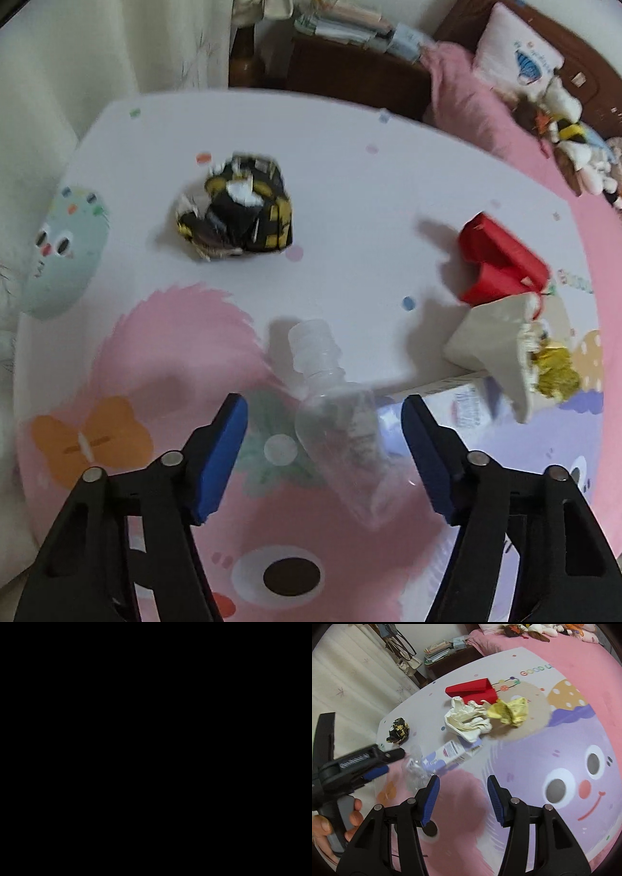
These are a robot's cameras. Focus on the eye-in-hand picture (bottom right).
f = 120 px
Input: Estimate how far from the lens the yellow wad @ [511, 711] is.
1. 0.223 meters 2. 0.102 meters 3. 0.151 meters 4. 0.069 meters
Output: 3
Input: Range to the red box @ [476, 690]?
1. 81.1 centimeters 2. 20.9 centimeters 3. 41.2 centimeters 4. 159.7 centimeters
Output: 2
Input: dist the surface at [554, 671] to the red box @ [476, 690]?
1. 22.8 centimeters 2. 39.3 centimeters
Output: 1
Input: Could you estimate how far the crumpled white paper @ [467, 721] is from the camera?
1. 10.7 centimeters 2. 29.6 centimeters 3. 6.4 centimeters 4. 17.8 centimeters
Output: 4
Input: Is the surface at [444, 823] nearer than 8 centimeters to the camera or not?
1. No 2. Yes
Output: 1
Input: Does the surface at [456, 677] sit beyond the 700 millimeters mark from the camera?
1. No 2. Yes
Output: 1
